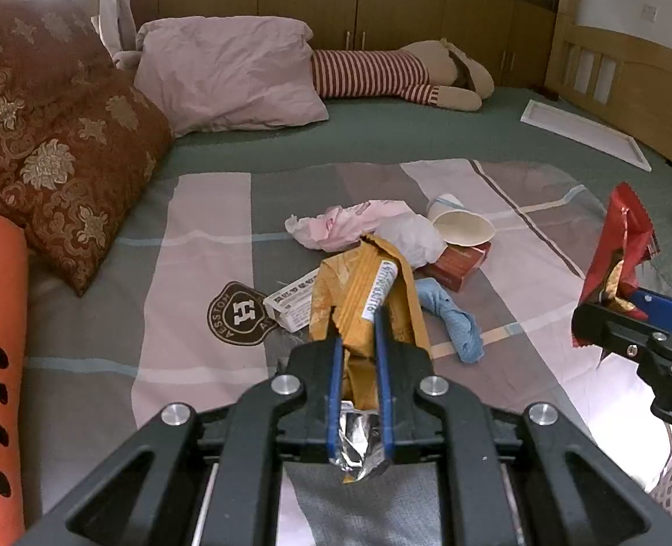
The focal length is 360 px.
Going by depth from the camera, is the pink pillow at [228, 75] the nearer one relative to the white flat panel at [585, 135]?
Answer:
Yes
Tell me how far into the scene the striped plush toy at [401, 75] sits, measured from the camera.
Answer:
I'd estimate 0.954m.
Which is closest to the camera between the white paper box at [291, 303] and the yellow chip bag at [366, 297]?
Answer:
I'd say the yellow chip bag.
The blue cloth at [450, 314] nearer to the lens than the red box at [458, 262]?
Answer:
Yes
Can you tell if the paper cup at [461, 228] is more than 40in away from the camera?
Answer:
No
